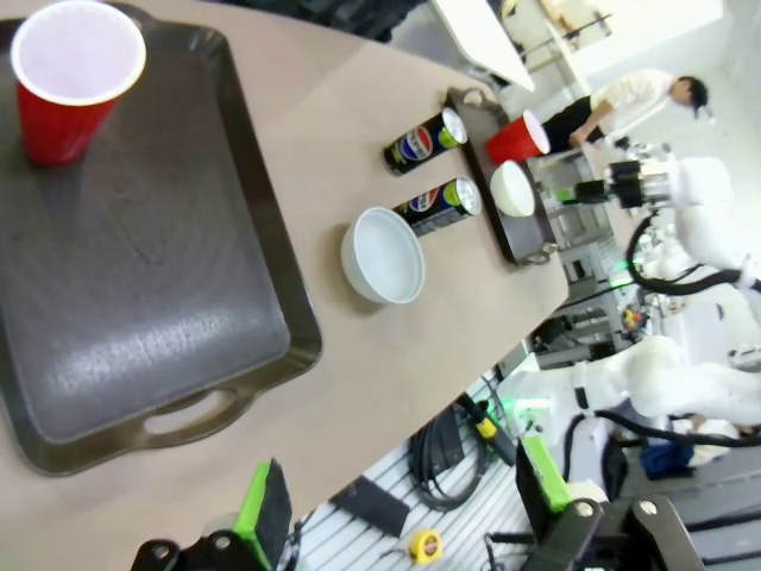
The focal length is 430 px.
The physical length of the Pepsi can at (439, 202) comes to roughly ten centimetres.
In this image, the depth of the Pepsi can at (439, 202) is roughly fifty-one centimetres.
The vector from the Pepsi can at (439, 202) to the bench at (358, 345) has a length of nineteen centimetres.
